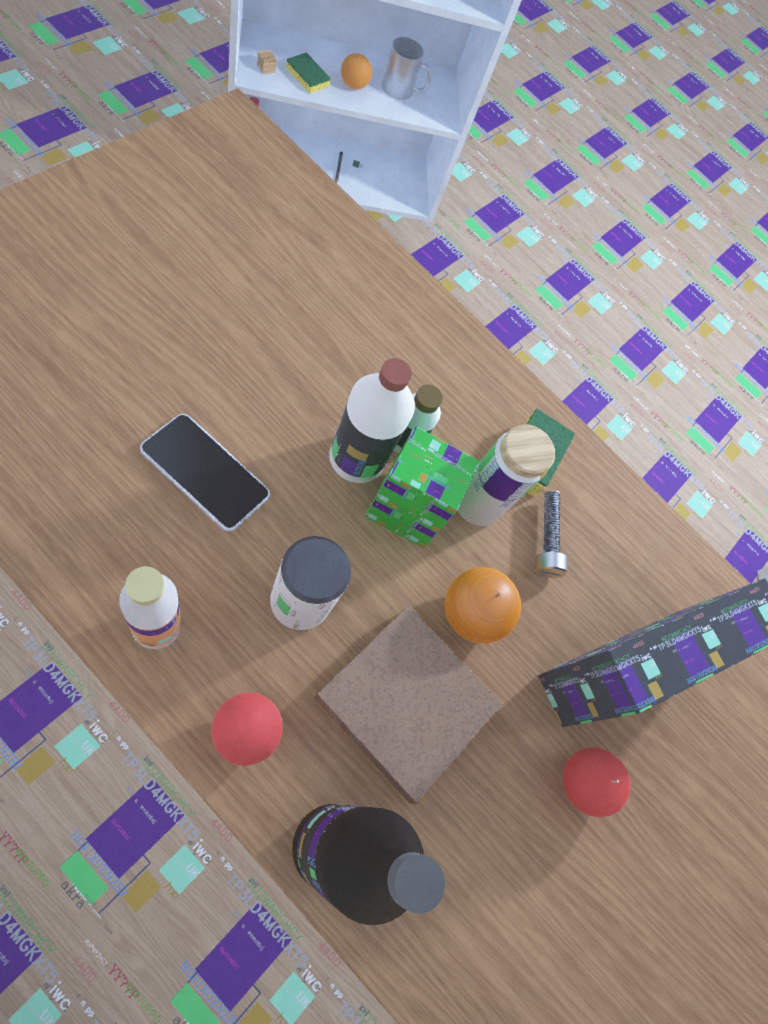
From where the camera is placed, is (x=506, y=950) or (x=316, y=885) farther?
(x=506, y=950)

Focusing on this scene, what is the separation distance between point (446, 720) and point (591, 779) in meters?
0.15

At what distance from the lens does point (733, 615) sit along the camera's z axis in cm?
68.9

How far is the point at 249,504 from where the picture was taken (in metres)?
0.76

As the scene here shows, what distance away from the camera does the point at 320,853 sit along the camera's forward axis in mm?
503

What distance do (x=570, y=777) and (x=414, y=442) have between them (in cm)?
38.2

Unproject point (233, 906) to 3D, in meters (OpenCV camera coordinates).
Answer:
(-0.271, 0.710, 1.229)

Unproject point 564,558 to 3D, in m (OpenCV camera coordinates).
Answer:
(0.212, 0.055, 0.802)

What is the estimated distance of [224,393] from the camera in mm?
816

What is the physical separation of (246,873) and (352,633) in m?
0.77

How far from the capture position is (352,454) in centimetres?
75.6

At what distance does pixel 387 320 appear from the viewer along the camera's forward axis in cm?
91.5

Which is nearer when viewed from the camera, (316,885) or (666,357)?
(316,885)

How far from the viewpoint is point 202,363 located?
82.4 centimetres

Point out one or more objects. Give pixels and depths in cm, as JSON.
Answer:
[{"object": "box", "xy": [660, 658], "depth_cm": 65.1}, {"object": "bottle", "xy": [366, 863], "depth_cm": 45.0}]

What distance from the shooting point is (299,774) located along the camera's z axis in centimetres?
67.9

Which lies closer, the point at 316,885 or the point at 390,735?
the point at 316,885

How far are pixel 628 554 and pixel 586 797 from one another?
1.030 feet
